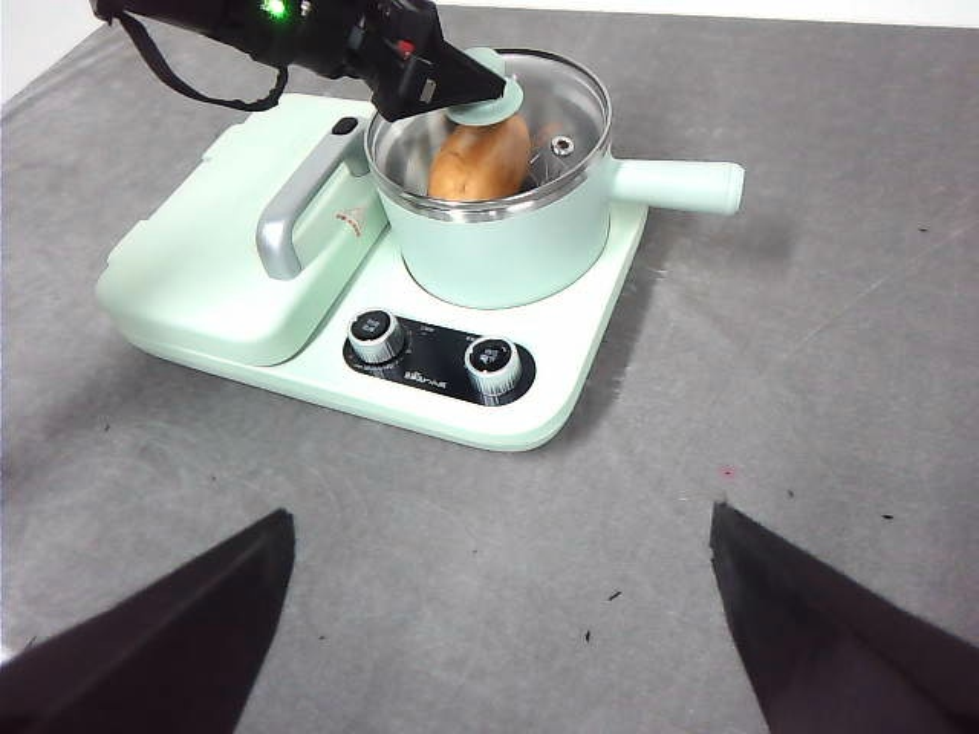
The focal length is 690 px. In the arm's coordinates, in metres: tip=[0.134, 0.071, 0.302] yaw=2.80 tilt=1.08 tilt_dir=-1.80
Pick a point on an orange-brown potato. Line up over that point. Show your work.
Orange-brown potato: at (478, 161)
Where the gripper would land: below the picture
Error right in the picture: about -0.043 m
Error up in the picture: about 0.318 m
Picture right, in the arm's axes = (cos(yaw), sin(yaw)) = (cos(2.80), sin(2.80)) = (-0.942, 0.335)
Picture up, in the arm's axes = (-sin(yaw), cos(yaw)) = (-0.335, -0.942)
Move = error right * picture right + error up * picture up = -0.043 * (-0.942, 0.335) + 0.318 * (-0.335, -0.942) = (-0.066, -0.314) m
New position = tip + move = (0.134, 0.071) + (-0.066, -0.314) = (0.068, -0.243) m
Length of the move = sqrt((-0.066)^2 + (-0.314)^2) = 0.321 m
Lined up before moving (within 0.02 m)? 0.321 >= 0.02, so no
